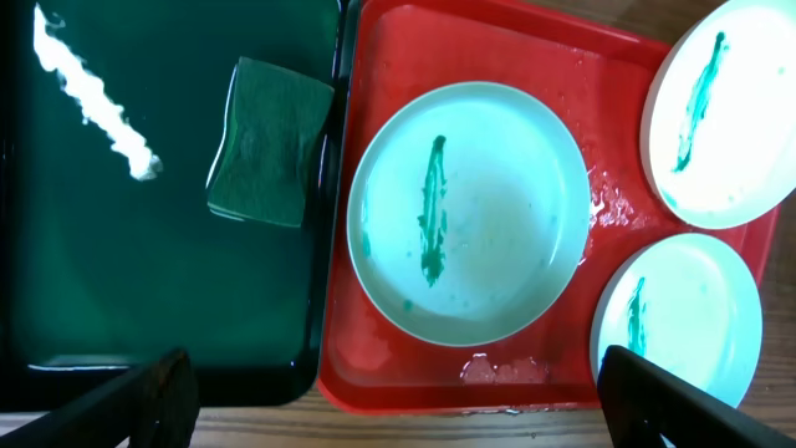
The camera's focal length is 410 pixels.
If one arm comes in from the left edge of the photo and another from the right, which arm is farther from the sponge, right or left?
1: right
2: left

1: right

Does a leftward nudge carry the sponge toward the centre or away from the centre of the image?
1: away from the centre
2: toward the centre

1: away from the centre

